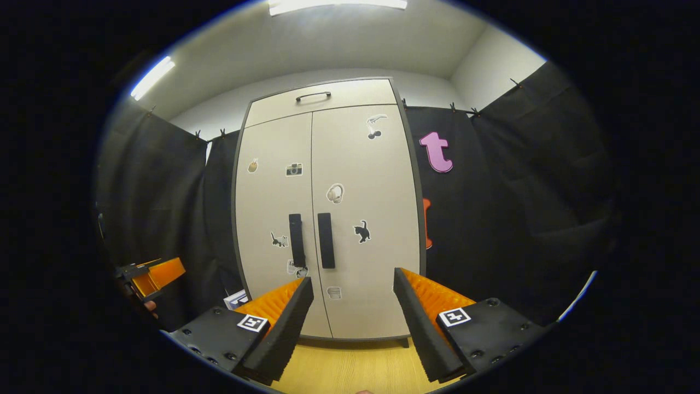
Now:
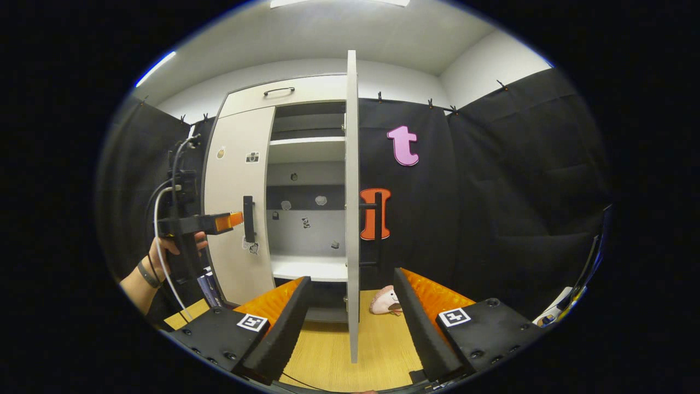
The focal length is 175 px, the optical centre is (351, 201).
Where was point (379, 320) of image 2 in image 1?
hidden
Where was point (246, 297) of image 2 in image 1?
hidden
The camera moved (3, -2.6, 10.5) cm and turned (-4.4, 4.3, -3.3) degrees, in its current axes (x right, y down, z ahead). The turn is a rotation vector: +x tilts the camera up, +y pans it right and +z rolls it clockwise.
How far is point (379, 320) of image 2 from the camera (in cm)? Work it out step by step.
Match in image 1: hidden, so can't triangulate
Depth ≈ 30.5 cm
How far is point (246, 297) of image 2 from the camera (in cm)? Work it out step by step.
Match in image 1: hidden, so can't triangulate
Depth ≈ 24.5 cm
